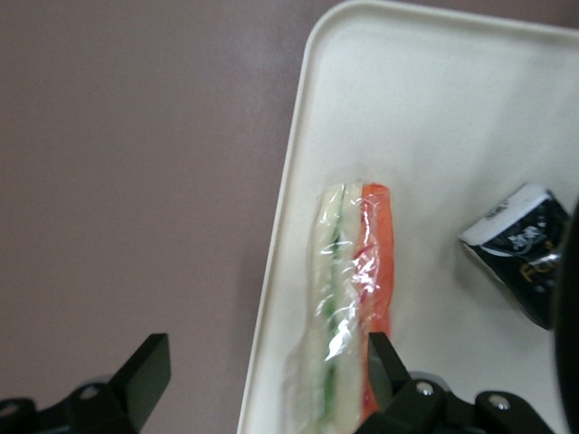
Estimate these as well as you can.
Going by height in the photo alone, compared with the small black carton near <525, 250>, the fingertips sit lower.
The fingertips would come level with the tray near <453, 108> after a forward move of 7.4 cm.
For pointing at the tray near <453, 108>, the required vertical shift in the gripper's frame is up.
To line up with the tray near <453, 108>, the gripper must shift right.
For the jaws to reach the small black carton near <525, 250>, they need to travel 14.1 cm to the right, 2.9 cm up and 4.7 cm forward.
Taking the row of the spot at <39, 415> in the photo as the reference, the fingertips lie above it.
